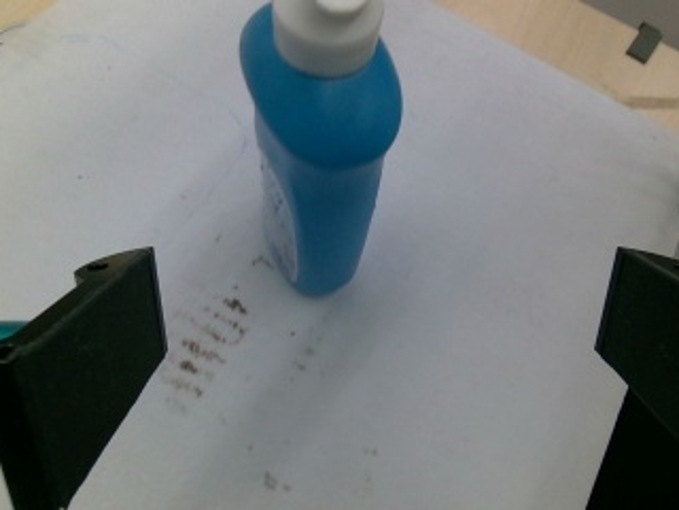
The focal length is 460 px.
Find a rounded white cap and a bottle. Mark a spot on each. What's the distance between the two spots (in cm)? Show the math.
Rounded white cap: at (325, 28), depth ≈ 12.6 cm
Bottle: at (319, 71), depth ≈ 13.8 cm
Gap across the image ≈ 0.7 cm
Depth gap = 13.8 − 12.6 = 1.2 cm
Straight-line distance = √(gap across the image² + depth gap²) = √(0.7² + 1.2²) = 1.4 cm
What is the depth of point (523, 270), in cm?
31.8
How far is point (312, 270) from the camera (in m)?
0.252
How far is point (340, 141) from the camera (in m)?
0.151
